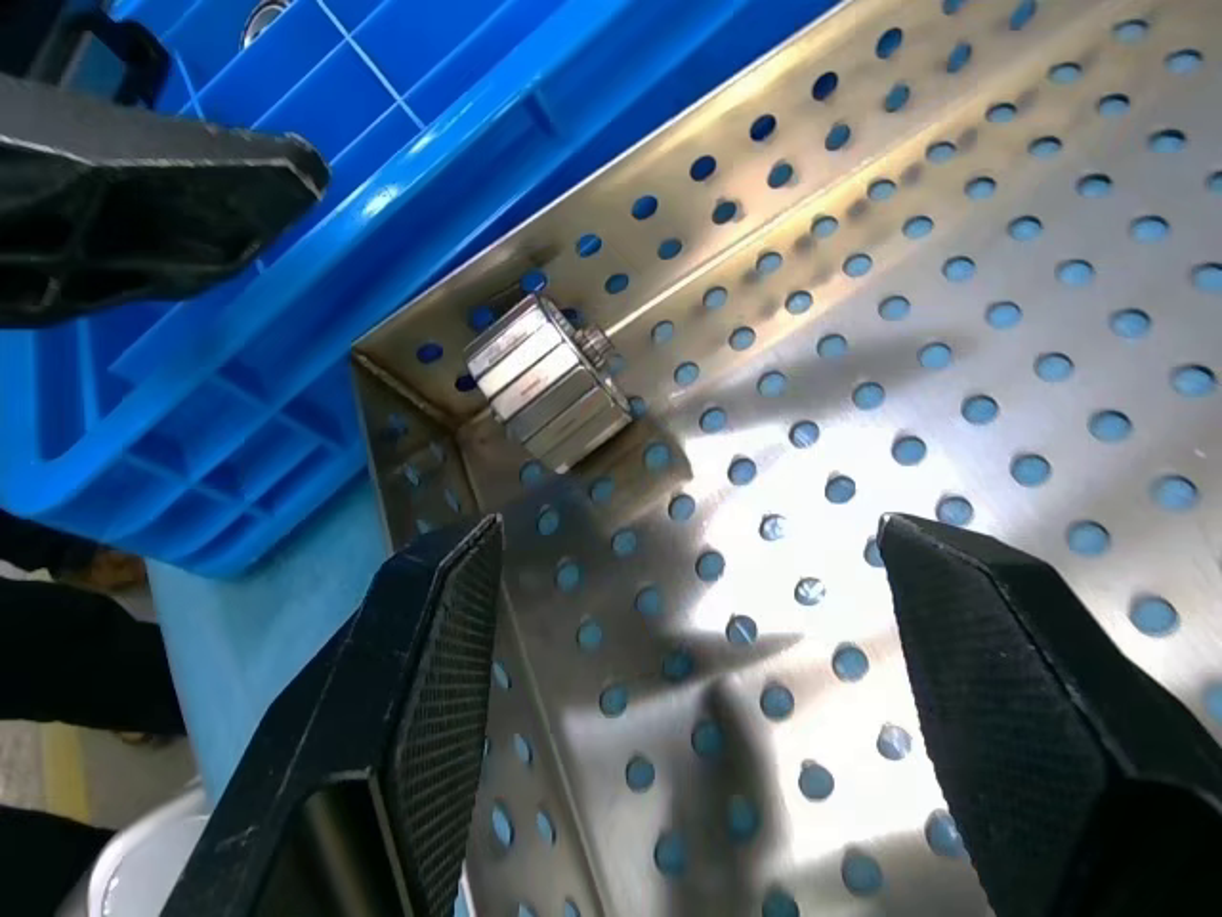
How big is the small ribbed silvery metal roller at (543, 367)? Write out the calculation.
Actual size ≈ 3.8 cm
Endpoints: (503, 317), (603, 443)
Apparent size = √((603 - 503)² + (443 - 317)²) = 161 px
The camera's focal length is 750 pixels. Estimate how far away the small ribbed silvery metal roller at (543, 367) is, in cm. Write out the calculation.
Distance = focal length · actual size / apparent size = 750 · 3.8 / 161 = 17.7 cm
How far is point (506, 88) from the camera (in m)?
0.155
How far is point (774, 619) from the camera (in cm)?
15.1
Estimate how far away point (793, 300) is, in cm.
17.9
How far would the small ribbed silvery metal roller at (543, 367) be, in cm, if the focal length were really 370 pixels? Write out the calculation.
Distance = focal length · actual size / apparent size = 370 · 3.8 / 161 = 8.7 cm
